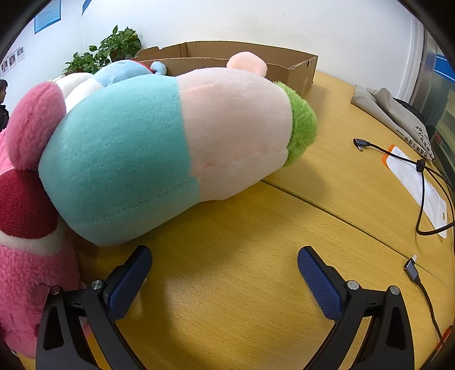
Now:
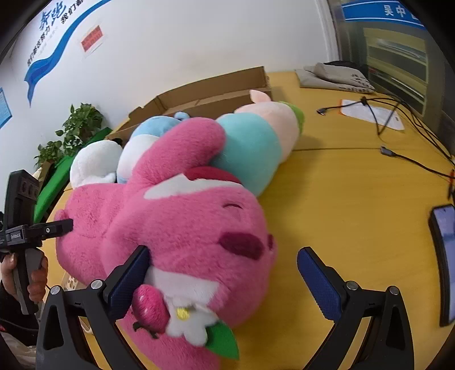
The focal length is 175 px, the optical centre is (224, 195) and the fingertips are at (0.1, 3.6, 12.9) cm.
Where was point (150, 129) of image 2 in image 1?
[103, 75]
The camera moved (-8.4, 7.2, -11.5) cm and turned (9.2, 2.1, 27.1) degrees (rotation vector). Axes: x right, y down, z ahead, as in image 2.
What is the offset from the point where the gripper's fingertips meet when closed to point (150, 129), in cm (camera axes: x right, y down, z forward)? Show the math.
In image 1: (103, 75)
Lens distortion: too large to triangulate
Depth by eye ~ 27.0 cm
Right of the camera ~ -12.9 cm
Down from the camera ~ -11.5 cm
Offset = (right, down, depth) - fingertips = (-12.9, -11.5, 27.0) - (0.1, 3.6, 12.9) = (-13.0, -15.1, 14.1) cm
Between the fingers? no
